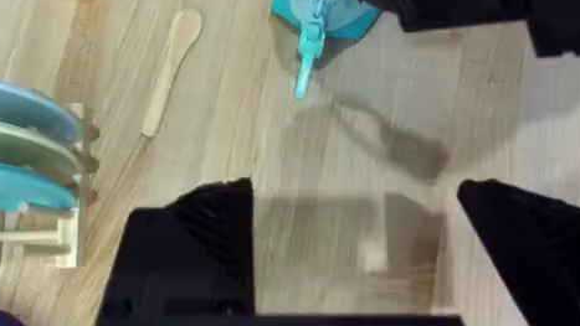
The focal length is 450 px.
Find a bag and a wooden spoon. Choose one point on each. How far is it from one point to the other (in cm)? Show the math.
Bag: pixel (314, 4), depth ≈ 30.7 cm
Wooden spoon: pixel (188, 22), depth ≈ 37.0 cm
Gap across the image ≈ 9.5 cm
Depth gap = 37.0 − 30.7 = 6.3 cm
Distance = √(gap across the image² + depth gap²) = √(9.5² + 6.3²) = 11.4 cm
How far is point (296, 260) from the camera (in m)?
0.333
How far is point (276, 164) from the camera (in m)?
0.347
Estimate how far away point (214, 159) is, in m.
0.352
